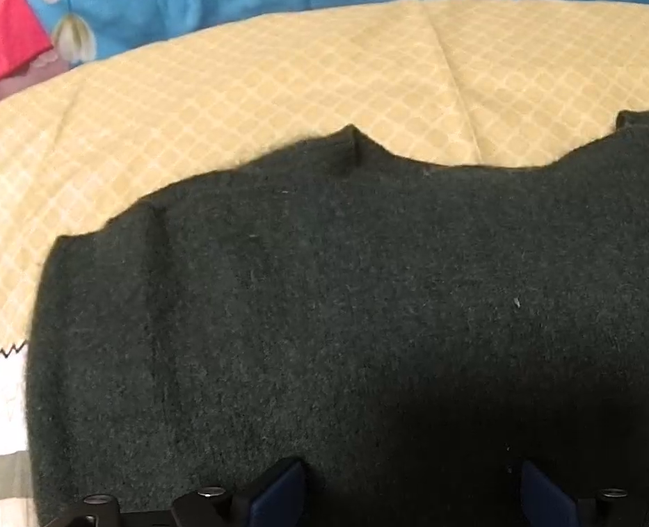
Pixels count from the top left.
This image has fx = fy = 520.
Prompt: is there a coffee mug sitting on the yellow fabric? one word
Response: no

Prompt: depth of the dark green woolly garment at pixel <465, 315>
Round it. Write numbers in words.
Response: seventeen centimetres

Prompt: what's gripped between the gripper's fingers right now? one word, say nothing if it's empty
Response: nothing

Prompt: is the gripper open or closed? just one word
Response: open

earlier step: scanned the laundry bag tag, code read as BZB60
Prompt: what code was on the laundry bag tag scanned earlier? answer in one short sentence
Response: the laundry bag tag code was BZB60.

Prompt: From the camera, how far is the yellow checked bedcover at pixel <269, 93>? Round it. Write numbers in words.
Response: twenty-seven centimetres

